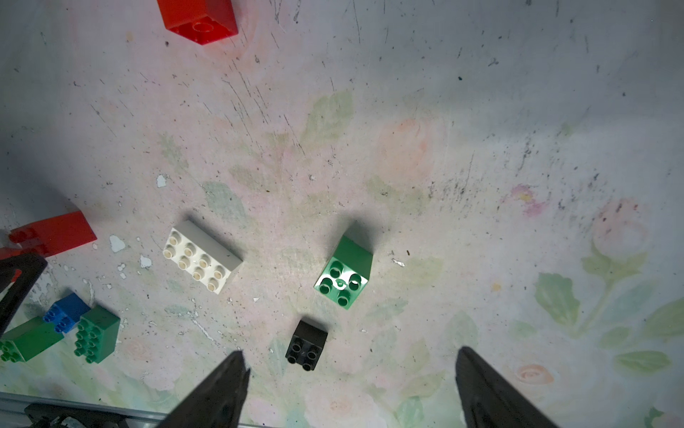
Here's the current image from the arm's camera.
What direction, left or right, puts the gripper in line with the blue oblong plastic brick?
Left
Would moving the gripper 89 millimetres in its pointing direction leave it still before the blue oblong plastic brick? Write 1 for yes and 0 for no.
1
